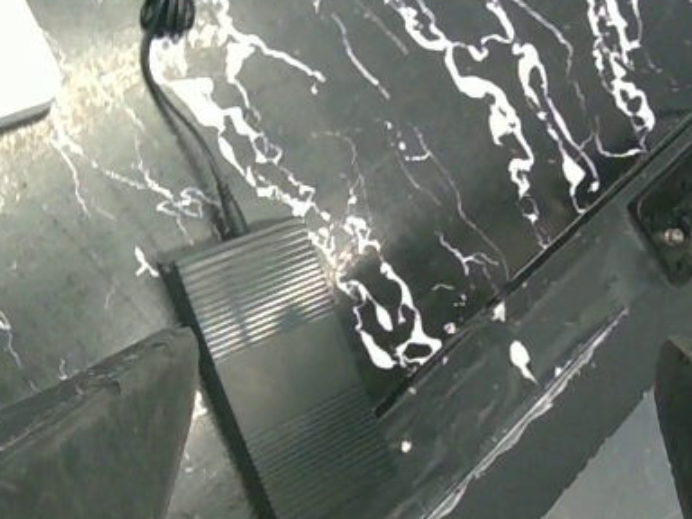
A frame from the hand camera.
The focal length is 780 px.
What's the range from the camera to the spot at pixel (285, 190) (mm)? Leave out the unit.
408

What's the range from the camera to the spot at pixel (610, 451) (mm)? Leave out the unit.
483

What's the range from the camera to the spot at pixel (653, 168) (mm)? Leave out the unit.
515

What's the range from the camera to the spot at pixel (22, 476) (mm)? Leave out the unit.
92

